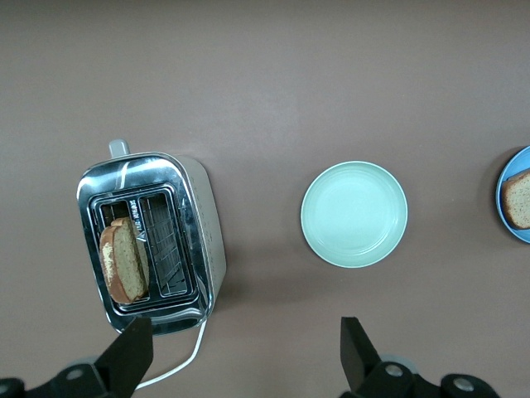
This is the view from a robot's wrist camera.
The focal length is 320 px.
Question: is the robot hand on the right or left of the toaster in this shot?
Answer: Right

Question: Relative to the slice, is the gripper positioned on the left or the right in this image?
Answer: Right

Question: To drag the toaster across to the slice, does it go up or down in the image?
Answer: Down

Question: would the gripper's fingertips end up beyond the toaster after going 420mm forward? Yes or no?
Answer: Yes

